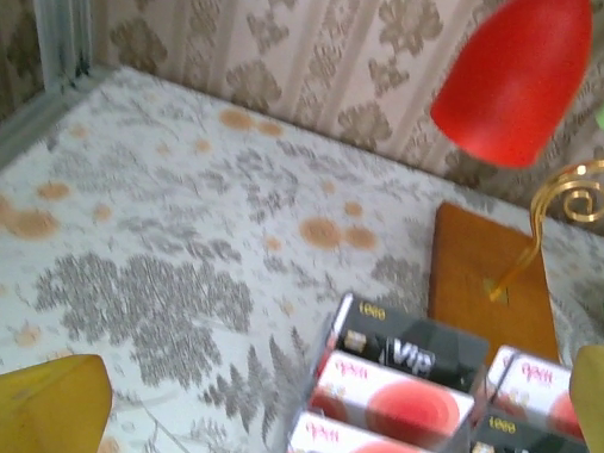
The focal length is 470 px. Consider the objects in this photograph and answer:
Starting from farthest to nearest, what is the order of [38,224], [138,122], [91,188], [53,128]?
1. [138,122]
2. [53,128]
3. [91,188]
4. [38,224]

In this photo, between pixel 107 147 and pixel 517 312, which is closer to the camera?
pixel 517 312

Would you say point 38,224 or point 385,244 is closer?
point 38,224

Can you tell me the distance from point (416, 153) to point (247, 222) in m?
0.25

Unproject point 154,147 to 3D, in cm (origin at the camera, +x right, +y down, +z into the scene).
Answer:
(-14.8, -8.0, 47.2)

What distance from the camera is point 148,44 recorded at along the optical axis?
0.54m

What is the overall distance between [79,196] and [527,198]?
50.9cm

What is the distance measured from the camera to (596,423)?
0.278 ft

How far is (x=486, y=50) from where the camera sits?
265 millimetres

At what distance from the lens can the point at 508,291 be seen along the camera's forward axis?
0.44 m

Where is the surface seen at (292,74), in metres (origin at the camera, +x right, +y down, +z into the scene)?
(-0.011, -0.175, 0.529)

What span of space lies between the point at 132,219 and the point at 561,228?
499 millimetres

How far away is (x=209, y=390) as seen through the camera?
0.33m

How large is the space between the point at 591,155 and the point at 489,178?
0.387 feet

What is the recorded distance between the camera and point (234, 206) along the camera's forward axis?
17.54 inches

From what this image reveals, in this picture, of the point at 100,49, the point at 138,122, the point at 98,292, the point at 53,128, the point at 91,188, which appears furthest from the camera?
the point at 100,49

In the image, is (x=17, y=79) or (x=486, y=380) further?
(x=17, y=79)

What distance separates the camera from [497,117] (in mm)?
276

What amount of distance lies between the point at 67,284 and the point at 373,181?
322 millimetres

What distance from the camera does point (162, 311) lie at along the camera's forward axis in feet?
1.17

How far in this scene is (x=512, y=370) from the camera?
0.872 ft

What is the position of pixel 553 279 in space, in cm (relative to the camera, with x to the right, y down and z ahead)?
(27.6, 5.8, 49.4)

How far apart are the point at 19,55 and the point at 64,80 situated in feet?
0.16
